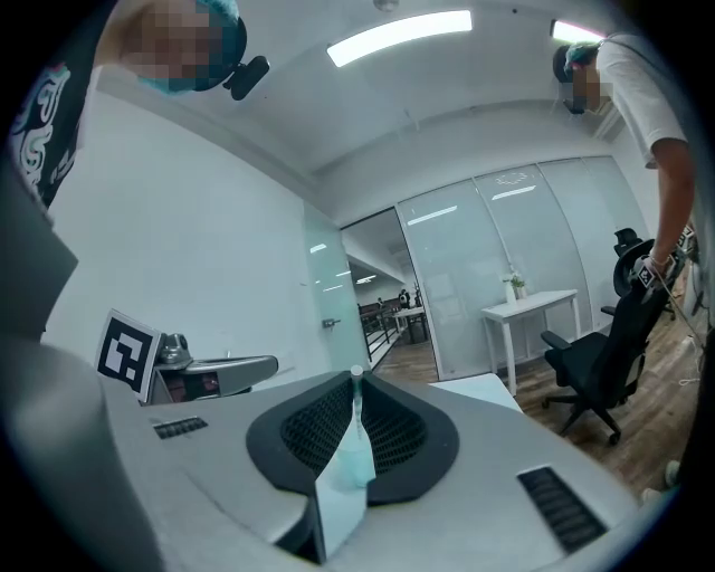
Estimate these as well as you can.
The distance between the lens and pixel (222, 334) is 77.2 centimeters.
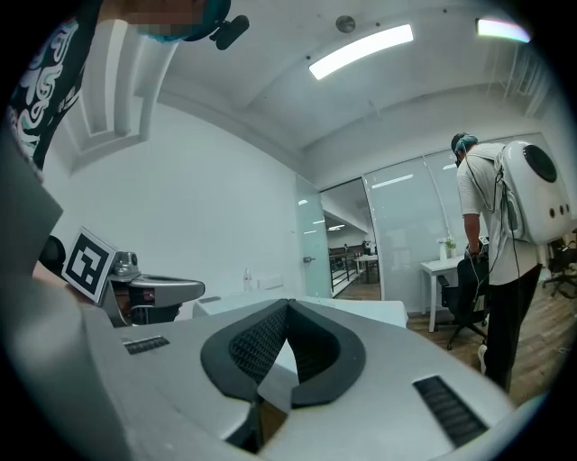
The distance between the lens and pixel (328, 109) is 181.6 centimeters.
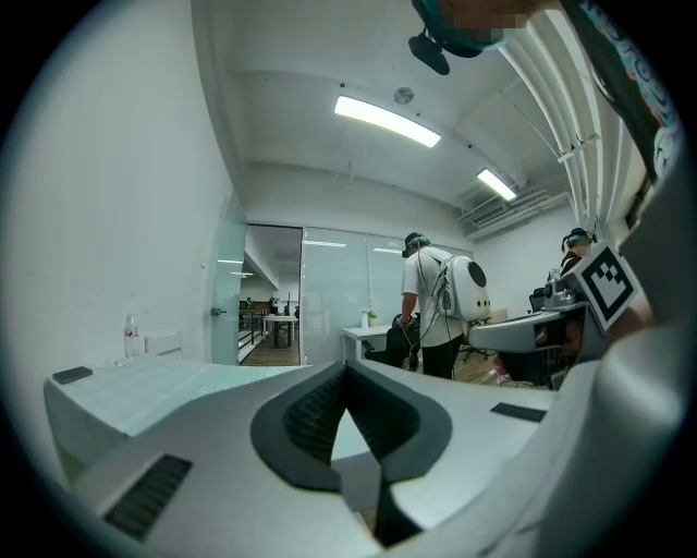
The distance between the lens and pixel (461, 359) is 240.8 centimeters.
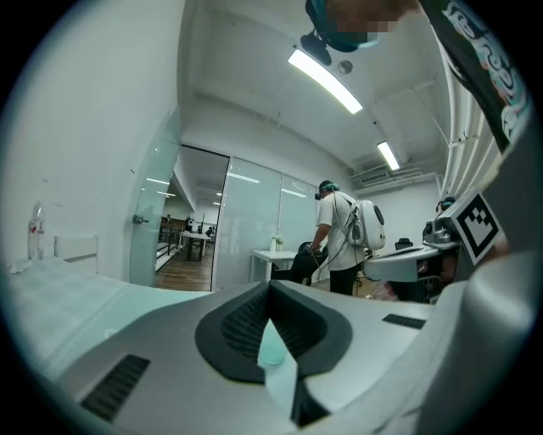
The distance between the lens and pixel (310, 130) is 248.4 centimeters.
